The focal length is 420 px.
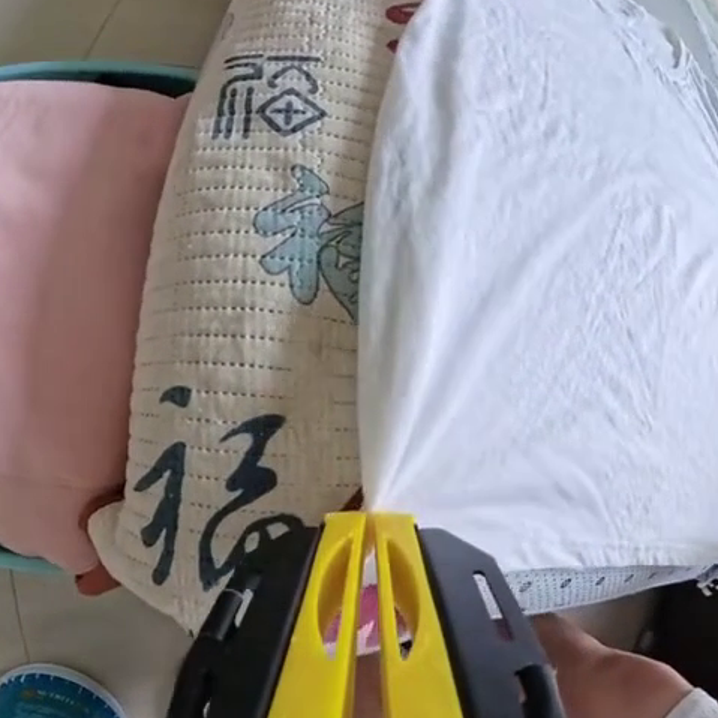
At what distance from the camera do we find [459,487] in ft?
0.847

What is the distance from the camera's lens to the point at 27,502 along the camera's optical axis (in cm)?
31.8

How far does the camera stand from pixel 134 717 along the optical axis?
0.622m

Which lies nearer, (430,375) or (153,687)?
(430,375)

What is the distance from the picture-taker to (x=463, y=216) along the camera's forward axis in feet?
0.954

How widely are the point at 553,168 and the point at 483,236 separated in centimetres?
12.1

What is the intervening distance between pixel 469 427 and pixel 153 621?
825 millimetres

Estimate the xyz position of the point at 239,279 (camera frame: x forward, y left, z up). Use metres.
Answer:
(0.255, 0.071, 0.051)

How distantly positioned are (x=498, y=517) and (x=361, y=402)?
0.127 m

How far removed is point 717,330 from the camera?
42.4cm

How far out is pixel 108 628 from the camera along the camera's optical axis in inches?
26.01

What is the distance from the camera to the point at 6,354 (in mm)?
306

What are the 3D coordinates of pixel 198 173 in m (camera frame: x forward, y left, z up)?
(0.275, 0.106, 0.133)

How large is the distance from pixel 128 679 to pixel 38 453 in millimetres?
710

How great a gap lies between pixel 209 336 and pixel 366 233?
0.375 ft

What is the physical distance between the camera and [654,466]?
1.135 ft

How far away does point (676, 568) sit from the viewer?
0.381 m

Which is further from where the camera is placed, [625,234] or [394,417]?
[625,234]

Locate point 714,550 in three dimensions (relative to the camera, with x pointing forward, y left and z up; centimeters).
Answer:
(40.7, -49.3, -21.6)

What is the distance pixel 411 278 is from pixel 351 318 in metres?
0.045

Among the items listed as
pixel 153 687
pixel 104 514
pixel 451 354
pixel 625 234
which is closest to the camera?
pixel 451 354

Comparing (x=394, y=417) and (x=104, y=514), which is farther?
(x=104, y=514)

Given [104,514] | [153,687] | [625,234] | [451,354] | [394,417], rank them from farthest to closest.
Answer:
[153,687]
[625,234]
[104,514]
[451,354]
[394,417]
